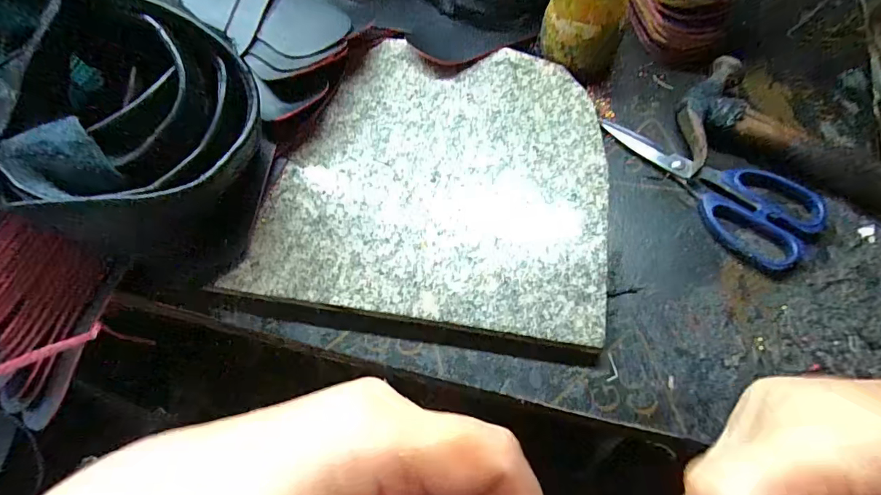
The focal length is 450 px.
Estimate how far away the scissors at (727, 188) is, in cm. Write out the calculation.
Edge pixels: (600, 123), (820, 233)
Real size across the line of sight ≈ 20.2 cm
Apparent size = √((820 − 600)² + (233 − 123)²) = 246 px
Depth = focal length × real size / apparent size = 450 × 20.2 / 246 = 37.0 cm
